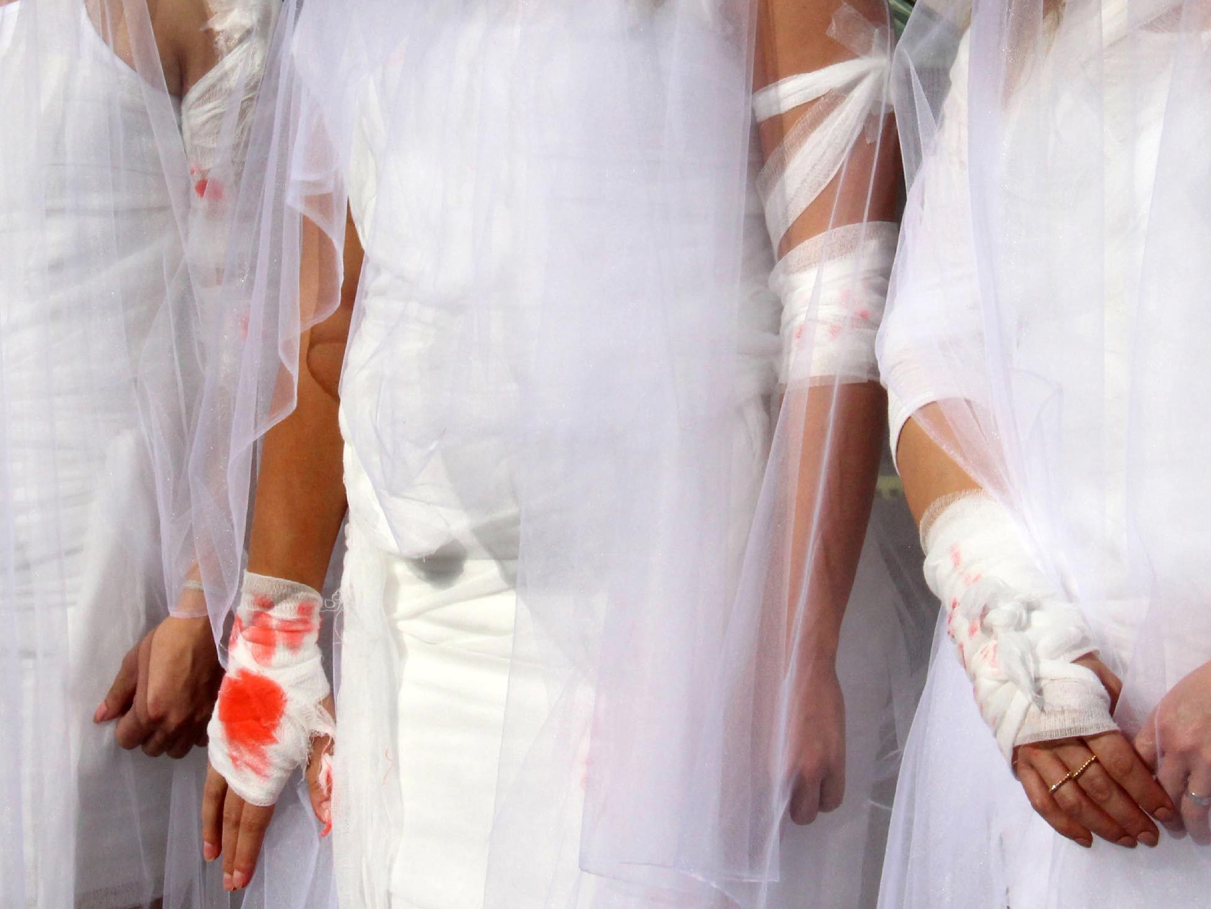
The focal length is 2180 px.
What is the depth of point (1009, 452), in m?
1.206
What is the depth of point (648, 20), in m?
1.351
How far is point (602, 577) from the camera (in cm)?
130.9
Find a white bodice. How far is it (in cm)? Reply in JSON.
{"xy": [480, 264], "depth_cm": 133.5}
